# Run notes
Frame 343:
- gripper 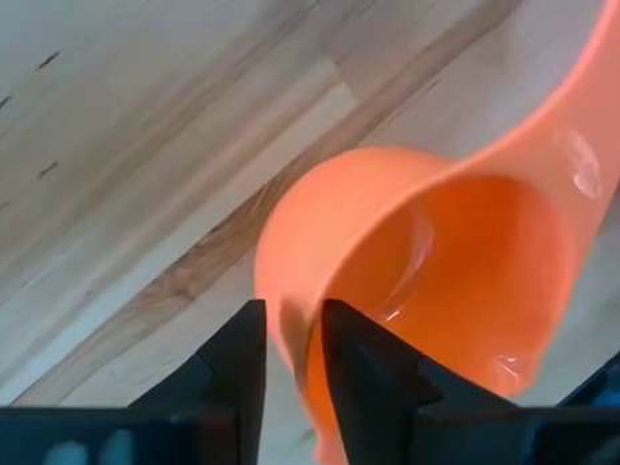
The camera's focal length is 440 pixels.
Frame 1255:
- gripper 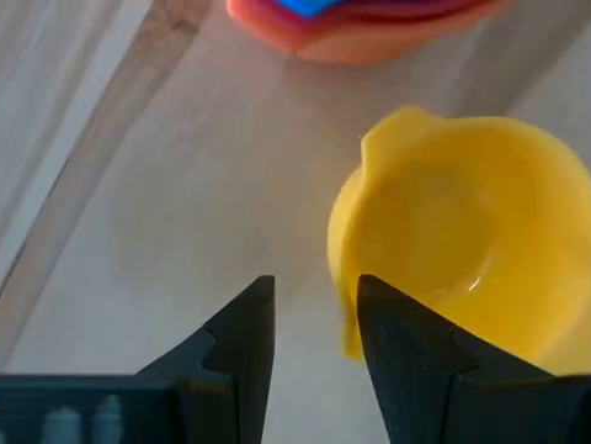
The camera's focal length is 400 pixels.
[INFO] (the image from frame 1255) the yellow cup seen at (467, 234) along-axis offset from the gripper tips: 0.031 m
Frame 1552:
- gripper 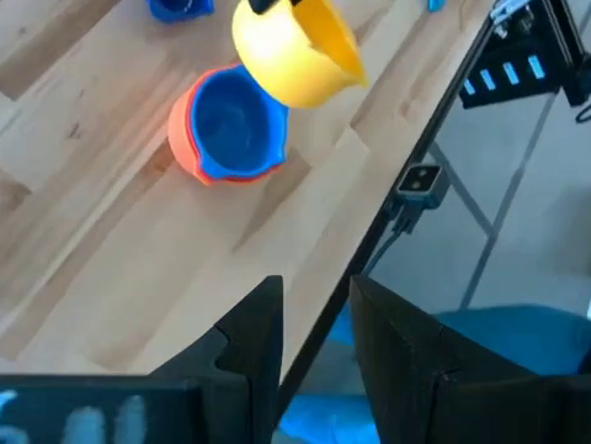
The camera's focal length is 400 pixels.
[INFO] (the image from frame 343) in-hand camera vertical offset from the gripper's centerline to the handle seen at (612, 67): 0.060 m up
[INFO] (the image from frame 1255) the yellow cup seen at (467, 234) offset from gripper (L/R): 0.052 m right
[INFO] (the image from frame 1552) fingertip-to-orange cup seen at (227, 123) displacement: 0.057 m left / 0.022 m up / 0.233 m forward
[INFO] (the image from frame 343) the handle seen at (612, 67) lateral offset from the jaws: 0.075 m right
